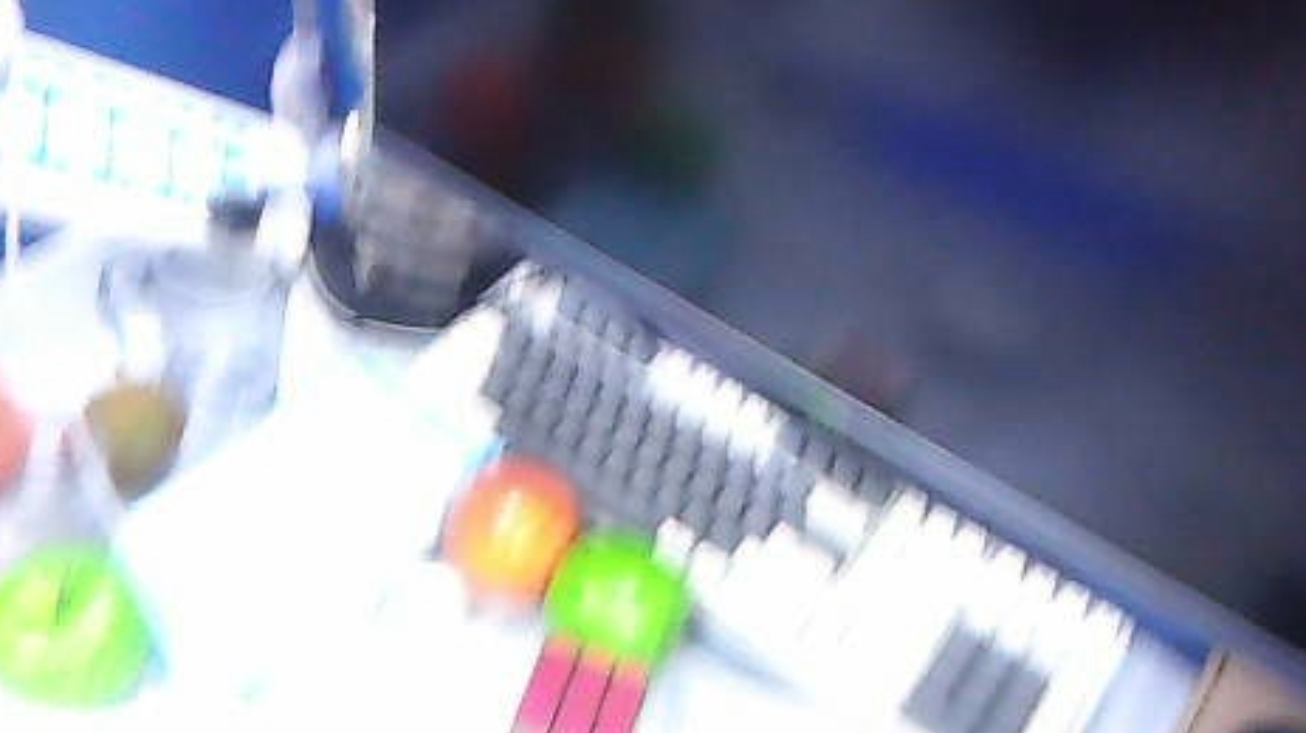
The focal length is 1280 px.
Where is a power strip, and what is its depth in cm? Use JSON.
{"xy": [71, 136], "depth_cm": 76.2}
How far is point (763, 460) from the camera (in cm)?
77.4
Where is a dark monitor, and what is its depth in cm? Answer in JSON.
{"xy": [999, 23], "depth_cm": 47.9}
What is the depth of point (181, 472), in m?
0.761
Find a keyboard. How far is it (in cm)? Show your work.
Pixel: (844, 579)
Edge pixels: (439, 338), (1085, 725)
Size in the image = sqrt((1085 - 439)^2 + (725 - 338)^2) = 753 px
Actual size ≈ 43.7 cm
Depth = focal length * actual size / size in the image = 1280 * 43.7 / 753 = 74.3 cm
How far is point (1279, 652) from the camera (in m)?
0.566
